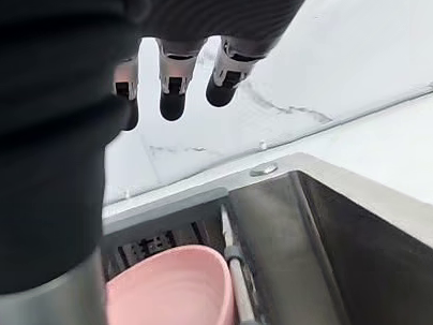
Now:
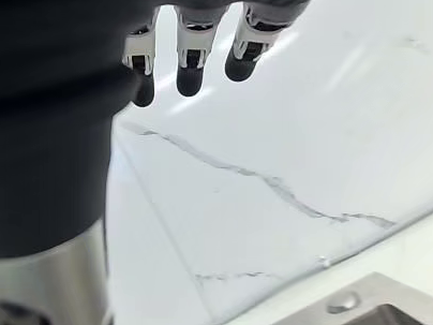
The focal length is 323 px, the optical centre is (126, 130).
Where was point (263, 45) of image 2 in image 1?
on the gripper
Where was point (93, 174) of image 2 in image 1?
on the gripper
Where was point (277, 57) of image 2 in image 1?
out of view
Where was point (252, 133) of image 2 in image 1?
hidden
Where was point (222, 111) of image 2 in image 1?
out of view
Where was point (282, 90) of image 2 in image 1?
out of view
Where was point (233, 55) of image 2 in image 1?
on the gripper
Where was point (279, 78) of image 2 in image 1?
out of view
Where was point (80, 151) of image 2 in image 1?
on the gripper
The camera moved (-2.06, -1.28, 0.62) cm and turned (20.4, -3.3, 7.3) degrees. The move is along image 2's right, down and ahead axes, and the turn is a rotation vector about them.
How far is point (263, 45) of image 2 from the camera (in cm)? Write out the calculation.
Same point in image 1: it moves with the camera, so can't triangulate
Depth by eye ~ 12.1 cm
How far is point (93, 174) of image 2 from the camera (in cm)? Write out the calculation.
Same point in image 1: it moves with the camera, so can't triangulate
Depth by eye ~ 6.4 cm
